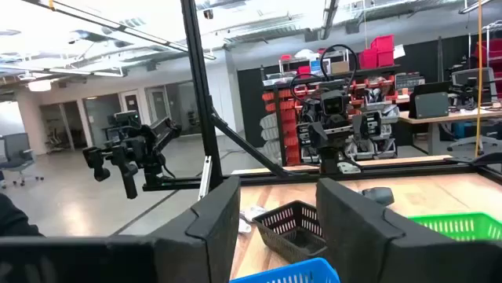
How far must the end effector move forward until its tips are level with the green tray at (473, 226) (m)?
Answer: 0.204
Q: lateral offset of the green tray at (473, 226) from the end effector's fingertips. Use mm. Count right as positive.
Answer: 309
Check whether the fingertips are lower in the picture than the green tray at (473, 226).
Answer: no
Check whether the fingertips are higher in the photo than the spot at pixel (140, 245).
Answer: yes
